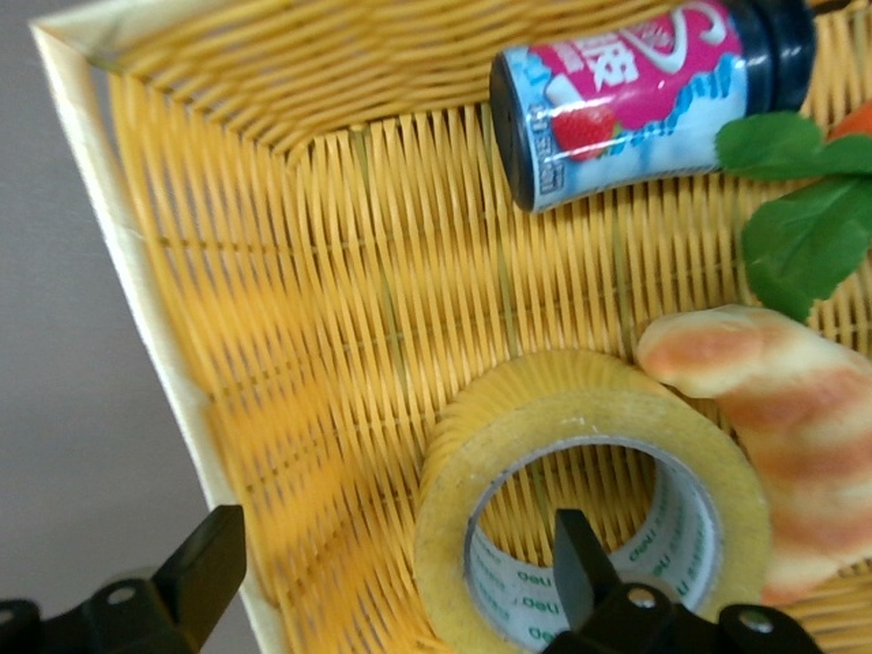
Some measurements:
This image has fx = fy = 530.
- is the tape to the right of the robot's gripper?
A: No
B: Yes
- B
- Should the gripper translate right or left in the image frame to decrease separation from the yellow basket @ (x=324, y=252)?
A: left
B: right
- A
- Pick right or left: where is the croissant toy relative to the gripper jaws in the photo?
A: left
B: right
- B
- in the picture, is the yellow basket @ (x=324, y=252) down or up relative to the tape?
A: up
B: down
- A
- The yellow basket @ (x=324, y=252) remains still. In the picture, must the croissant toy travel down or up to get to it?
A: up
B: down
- A
